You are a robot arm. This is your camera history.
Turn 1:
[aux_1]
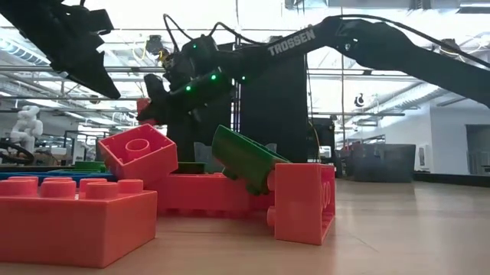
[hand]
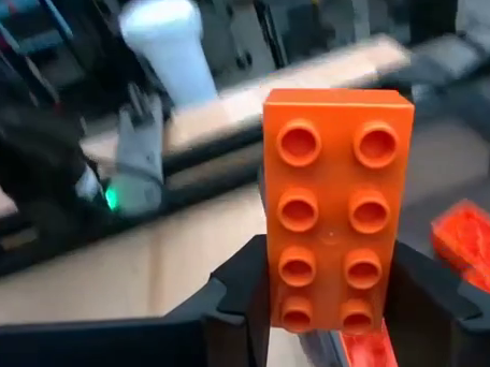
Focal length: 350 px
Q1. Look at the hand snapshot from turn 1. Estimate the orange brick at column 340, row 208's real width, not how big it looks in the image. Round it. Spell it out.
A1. three centimetres

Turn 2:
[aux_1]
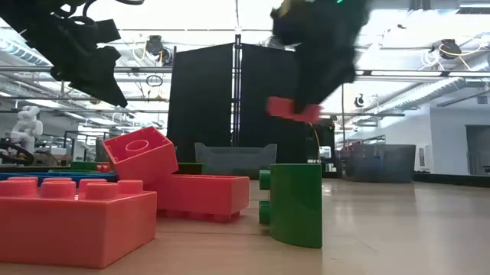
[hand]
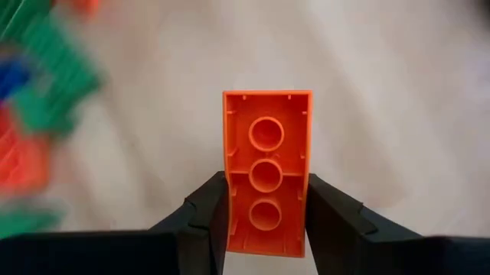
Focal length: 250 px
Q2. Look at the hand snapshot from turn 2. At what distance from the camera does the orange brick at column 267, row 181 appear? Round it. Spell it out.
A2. nine centimetres

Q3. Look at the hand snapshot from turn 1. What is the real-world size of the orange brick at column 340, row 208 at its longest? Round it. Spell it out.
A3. six centimetres

